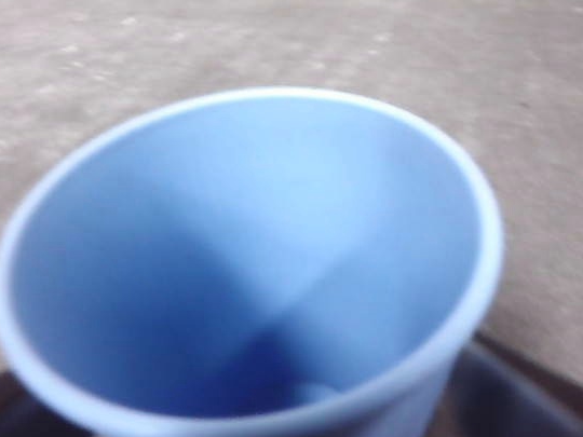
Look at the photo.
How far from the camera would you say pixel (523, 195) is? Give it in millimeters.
237mm
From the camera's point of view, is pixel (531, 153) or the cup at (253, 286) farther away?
pixel (531, 153)
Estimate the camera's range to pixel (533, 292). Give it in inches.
7.6in
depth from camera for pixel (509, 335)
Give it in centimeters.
18.1cm
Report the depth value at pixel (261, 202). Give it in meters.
0.122m
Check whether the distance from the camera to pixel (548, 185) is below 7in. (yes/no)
no
